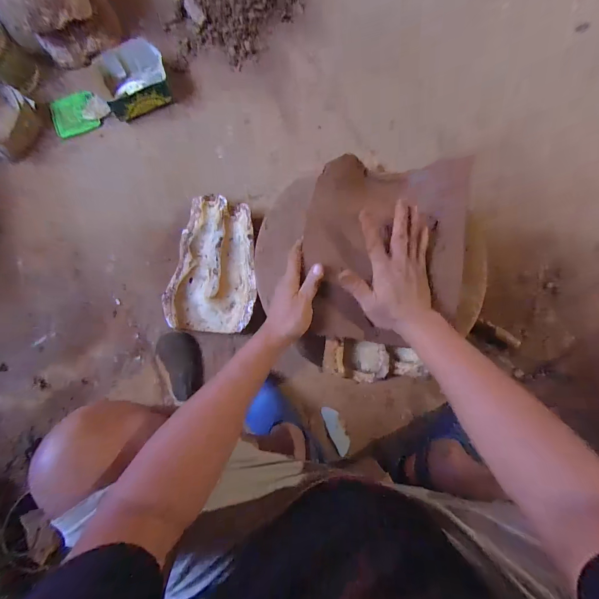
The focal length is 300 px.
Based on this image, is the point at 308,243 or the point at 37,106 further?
the point at 37,106

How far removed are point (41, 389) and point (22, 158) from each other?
2.284 feet

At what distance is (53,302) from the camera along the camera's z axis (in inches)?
31.75

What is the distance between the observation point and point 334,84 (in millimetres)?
885

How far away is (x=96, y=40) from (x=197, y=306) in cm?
84.5

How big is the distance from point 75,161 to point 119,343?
0.575m

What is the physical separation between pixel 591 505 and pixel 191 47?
1294mm

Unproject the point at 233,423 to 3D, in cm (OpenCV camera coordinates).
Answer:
(-8.0, 15.2, 36.5)

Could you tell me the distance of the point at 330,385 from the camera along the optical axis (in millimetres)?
773

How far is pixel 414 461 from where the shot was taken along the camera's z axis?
2.119ft

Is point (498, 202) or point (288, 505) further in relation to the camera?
point (498, 202)

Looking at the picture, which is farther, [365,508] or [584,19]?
[584,19]

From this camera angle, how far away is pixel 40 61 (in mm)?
900

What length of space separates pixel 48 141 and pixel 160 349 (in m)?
0.737

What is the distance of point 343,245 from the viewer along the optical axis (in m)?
0.455

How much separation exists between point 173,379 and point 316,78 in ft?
3.101

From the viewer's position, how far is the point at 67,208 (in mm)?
883

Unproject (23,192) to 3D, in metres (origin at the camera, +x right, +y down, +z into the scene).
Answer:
(-0.840, -0.325, 0.907)

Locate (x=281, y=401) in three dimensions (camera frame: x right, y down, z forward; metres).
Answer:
(-0.046, 0.254, 0.742)

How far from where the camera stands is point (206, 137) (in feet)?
2.978

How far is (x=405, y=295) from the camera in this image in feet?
1.368
